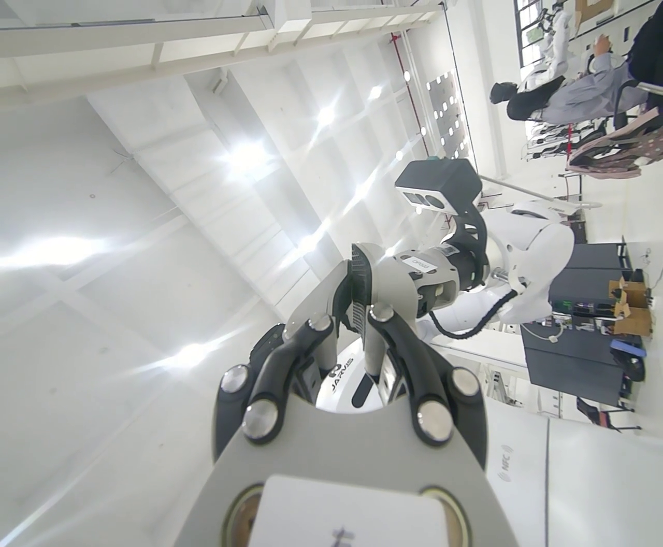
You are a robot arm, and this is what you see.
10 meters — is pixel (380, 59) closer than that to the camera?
Yes.
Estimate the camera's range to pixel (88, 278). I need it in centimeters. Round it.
Approximately 348 centimeters.
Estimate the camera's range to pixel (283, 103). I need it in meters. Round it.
Approximately 4.88 meters.
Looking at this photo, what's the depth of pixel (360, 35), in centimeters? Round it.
Approximately 591 centimeters.
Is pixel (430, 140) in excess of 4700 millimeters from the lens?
Yes.
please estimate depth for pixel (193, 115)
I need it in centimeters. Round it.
Approximately 410 centimeters.
